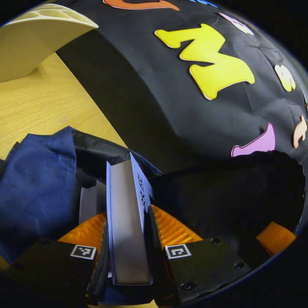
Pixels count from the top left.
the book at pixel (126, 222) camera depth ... 0.105 metres
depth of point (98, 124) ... 0.361 metres
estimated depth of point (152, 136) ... 0.456 metres
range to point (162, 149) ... 0.481 metres
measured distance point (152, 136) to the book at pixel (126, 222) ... 0.377 metres
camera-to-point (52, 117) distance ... 0.194 metres
